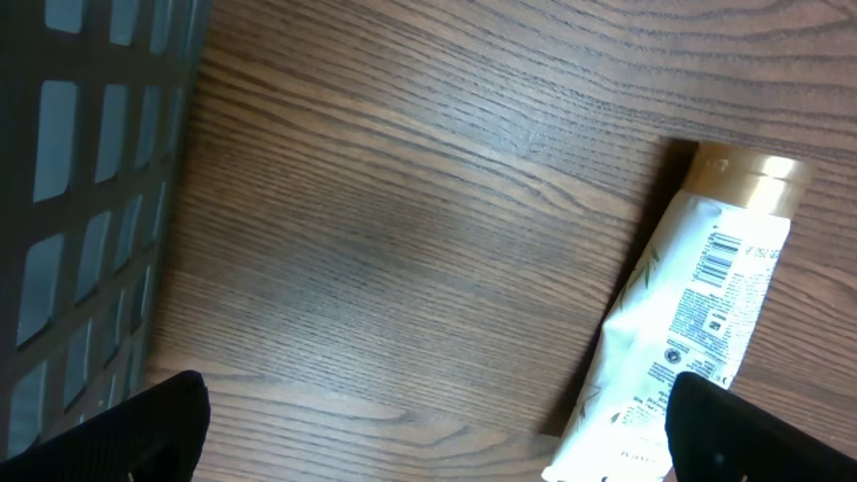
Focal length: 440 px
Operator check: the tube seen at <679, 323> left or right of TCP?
Right, that's it.
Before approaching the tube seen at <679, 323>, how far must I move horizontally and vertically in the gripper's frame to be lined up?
You'd move 137 mm to the right and 72 mm down.
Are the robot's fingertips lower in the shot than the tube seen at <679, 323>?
Yes.
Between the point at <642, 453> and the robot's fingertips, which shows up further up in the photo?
The robot's fingertips are further up in the photo.
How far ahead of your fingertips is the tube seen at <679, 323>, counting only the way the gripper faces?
Close to 123 mm.
